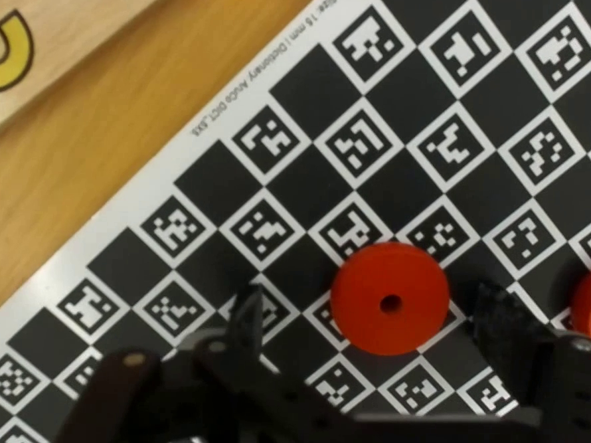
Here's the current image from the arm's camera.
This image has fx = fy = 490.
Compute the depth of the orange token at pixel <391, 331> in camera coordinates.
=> Roughly 15.5 cm from the viewpoint.
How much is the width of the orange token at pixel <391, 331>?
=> I'd put it at 3.7 cm.
